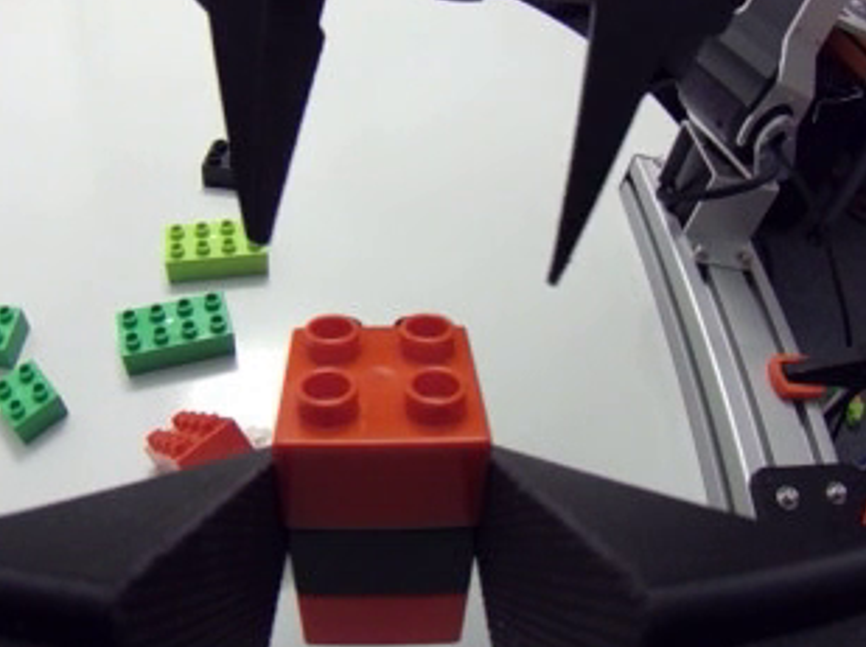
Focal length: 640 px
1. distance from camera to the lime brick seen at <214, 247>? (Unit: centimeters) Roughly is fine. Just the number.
38
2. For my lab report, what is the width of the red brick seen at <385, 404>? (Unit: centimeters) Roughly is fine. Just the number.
3
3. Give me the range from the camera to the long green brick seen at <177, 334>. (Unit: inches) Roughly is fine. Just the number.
13
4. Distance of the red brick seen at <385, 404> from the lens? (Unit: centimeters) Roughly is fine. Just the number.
10
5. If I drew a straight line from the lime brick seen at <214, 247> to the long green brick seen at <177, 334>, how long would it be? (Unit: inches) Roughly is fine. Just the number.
3
